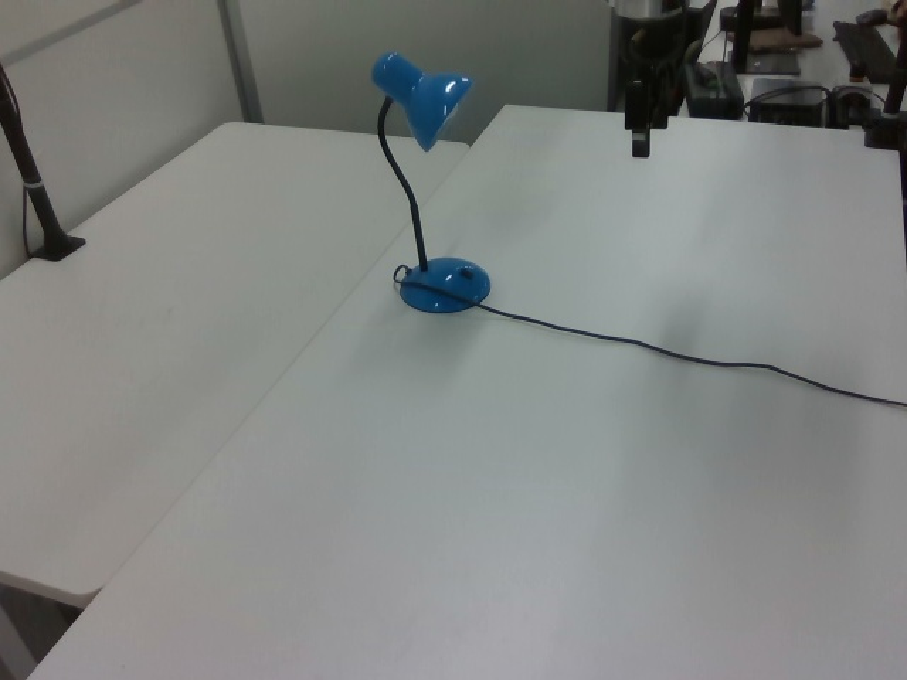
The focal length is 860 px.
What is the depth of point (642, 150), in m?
1.093
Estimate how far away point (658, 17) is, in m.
1.007
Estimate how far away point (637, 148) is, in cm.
109.4
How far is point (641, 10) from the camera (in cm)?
100.6
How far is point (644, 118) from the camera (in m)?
1.050
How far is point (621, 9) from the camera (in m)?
1.023
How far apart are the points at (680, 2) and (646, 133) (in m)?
0.157
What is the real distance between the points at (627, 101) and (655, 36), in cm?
8.0
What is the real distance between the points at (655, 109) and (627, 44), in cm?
8.7
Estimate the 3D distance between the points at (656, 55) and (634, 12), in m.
0.061
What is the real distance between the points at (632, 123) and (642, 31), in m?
0.108
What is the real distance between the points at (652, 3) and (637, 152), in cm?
18.0
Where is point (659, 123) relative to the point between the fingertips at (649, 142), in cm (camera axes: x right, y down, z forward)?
1.9, -3.1, 2.6
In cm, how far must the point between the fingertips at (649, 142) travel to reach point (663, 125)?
4.5
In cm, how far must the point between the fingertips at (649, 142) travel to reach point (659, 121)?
4.6
